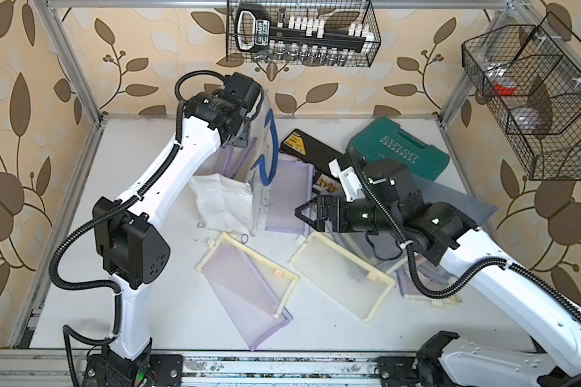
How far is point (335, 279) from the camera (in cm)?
88.5
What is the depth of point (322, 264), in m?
0.901
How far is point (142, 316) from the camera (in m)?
0.619
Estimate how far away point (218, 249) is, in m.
0.930
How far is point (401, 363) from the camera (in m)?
0.766
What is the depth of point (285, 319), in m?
0.828
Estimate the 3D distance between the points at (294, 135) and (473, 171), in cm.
57.1
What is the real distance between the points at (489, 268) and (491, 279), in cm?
1.4
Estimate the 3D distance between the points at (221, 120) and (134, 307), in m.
0.327
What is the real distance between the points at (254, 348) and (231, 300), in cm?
11.3
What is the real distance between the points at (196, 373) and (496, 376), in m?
0.543
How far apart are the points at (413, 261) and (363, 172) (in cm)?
15.2
